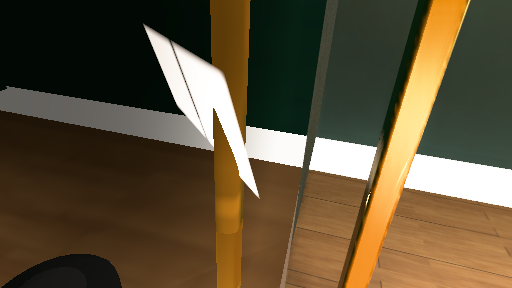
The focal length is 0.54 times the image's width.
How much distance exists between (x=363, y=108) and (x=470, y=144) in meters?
1.540

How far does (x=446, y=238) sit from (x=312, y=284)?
1534 mm

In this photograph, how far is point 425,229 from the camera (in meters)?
3.005

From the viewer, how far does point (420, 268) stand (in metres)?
2.577

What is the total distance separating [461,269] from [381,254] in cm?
67.6

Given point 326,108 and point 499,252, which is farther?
point 326,108

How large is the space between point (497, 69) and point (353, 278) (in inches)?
151.53

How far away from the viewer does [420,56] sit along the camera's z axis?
2.548ft

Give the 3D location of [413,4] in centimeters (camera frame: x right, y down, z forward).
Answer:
(191.6, -169.7, 357.1)

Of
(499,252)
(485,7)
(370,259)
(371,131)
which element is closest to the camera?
(370,259)

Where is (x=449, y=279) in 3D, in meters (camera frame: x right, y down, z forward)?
(1.643, 1.150, 2.492)

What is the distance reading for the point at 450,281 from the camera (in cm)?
247.5

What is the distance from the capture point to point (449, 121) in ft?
13.323

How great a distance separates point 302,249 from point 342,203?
868 millimetres

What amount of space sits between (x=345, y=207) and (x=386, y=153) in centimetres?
248.5

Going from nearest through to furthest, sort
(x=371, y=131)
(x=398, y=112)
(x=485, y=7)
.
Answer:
1. (x=398, y=112)
2. (x=485, y=7)
3. (x=371, y=131)

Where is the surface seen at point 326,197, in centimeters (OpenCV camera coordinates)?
(81.3, 61.7, 338.5)

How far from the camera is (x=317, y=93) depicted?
99.06 inches

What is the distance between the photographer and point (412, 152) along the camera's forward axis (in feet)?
2.953

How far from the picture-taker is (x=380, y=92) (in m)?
4.137

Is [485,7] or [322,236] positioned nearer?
[322,236]

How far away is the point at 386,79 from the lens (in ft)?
13.250

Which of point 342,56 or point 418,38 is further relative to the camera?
point 342,56
